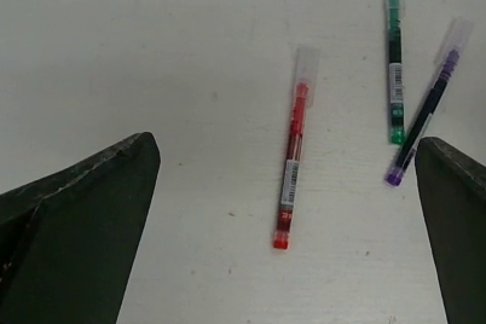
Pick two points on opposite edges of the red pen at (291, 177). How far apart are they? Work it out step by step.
Physical span ≈ 14.1 cm
Edge pixels: (283, 249), (308, 48)
Span in pixels = √((308 - 283)² + (249 - 48)²) = 203 px
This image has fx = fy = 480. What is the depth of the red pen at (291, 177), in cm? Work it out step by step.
Depth = focal length × physical span / span in pixels = 480 × 14.1 / 203 = 33.3 cm
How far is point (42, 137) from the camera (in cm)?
31.0
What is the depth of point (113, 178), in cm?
11.8
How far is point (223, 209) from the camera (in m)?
0.314
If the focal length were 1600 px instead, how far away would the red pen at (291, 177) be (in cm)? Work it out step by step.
Depth = focal length × physical span / span in pixels = 1600 × 14.1 / 203 = 111.1 cm
